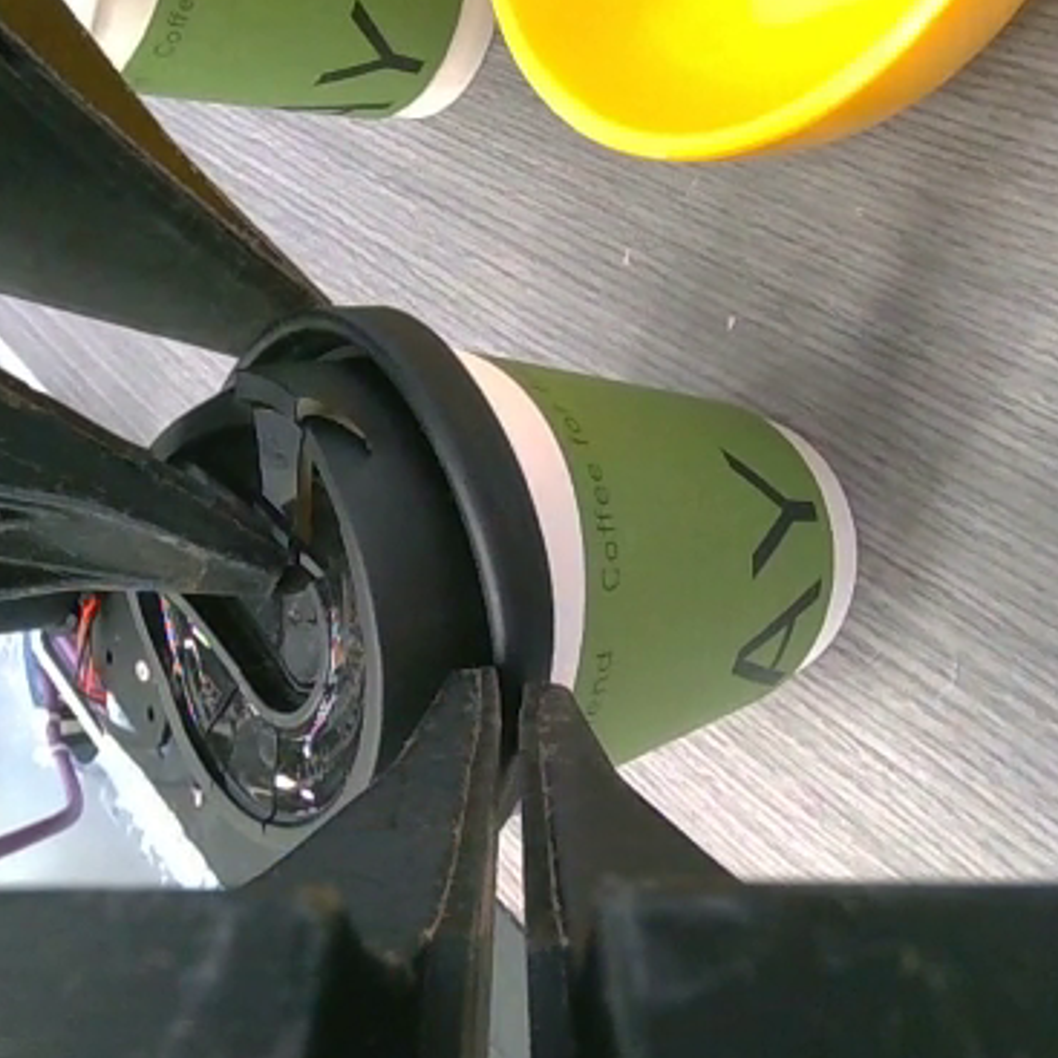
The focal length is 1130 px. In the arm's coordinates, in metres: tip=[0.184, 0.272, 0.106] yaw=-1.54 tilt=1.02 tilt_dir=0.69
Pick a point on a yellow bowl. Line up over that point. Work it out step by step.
Yellow bowl: at (696, 21)
Where the gripper would land: (675, 672)
Error right in the picture ≈ -0.029 m
Error up in the picture ≈ 0.112 m
Picture right, in the arm's axes = (cos(yaw), sin(yaw)) = (cos(-1.54), sin(-1.54)) = (0.031, -1.000)
Picture up, in the arm's axes = (-sin(yaw), cos(yaw)) = (1.000, 0.031)
Move = error right · picture right + error up · picture up = -0.029 · (0.031, -1.000) + 0.112 · (1.000, 0.031) = (0.111, 0.032) m
Target = tip + move = (0.184, 0.272) + (0.111, 0.032) = (0.295, 0.304) m
Distance to move = √(0.111² + 0.032²) = 0.116 m
Already lined up (within 0.02 m)? 0.116 ≥ 0.02, so no
